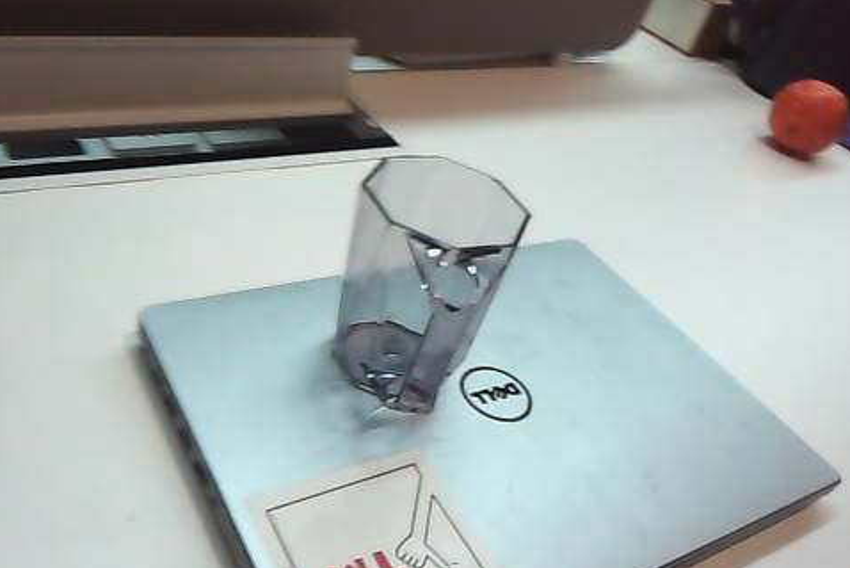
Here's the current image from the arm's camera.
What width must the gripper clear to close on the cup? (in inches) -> Approximately 3 in.
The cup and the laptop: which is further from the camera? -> The laptop is further away.
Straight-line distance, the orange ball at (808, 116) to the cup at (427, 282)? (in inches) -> About 27 in apart.
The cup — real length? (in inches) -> That's around 5 in.
